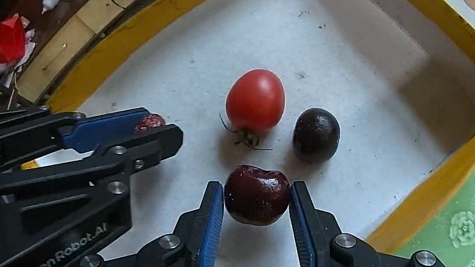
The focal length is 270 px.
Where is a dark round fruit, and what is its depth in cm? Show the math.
Pixel: (315, 134)
Edges: (311, 162), (321, 108)
Size in the image = sqrt((321 - 311)^2 + (162 - 108)^2) = 55 px
Real size: about 2.8 cm
Depth = focal length * real size / size in the image = 270 * 2.8 / 55 = 13.7 cm
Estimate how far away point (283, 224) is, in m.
0.136
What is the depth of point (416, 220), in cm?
8.7
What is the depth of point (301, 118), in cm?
13.4
